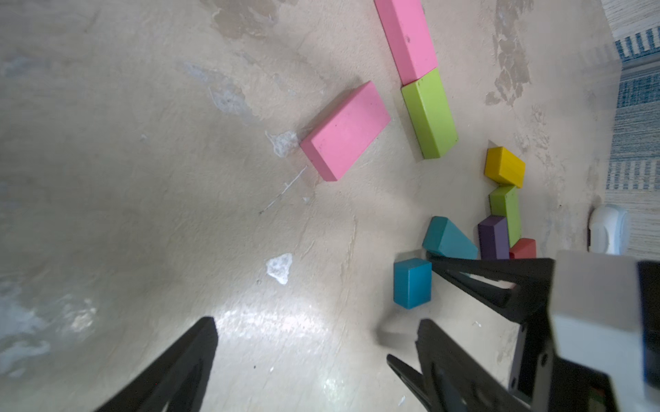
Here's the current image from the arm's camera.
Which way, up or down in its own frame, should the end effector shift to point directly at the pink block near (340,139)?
up

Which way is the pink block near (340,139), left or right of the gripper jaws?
right

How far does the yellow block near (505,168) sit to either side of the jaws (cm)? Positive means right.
+19.3

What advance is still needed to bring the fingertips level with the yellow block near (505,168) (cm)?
16.5

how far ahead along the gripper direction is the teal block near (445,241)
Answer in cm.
9.4

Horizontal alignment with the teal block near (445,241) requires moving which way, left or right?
right

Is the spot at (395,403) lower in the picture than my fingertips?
yes

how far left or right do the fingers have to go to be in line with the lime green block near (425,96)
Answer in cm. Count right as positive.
+7.8

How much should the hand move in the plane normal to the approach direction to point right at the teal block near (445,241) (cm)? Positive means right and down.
+10.5, +2.7

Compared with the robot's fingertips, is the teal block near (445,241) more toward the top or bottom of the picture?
top

